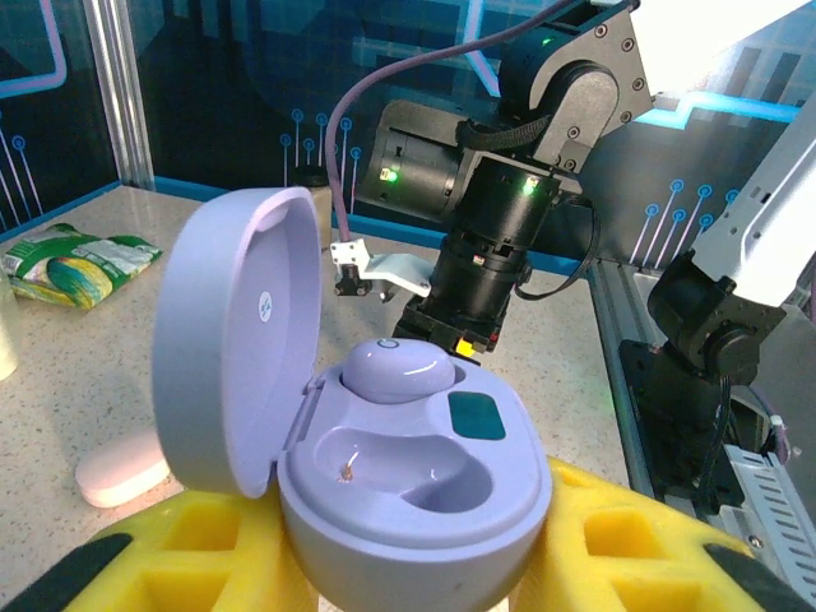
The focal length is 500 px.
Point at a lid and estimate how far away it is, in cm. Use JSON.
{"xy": [208, 298], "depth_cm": 5.8}
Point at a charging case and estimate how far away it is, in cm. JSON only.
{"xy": [242, 423], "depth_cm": 7.2}
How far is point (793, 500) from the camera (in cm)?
40.0
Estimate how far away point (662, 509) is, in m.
0.07
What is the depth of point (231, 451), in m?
0.06
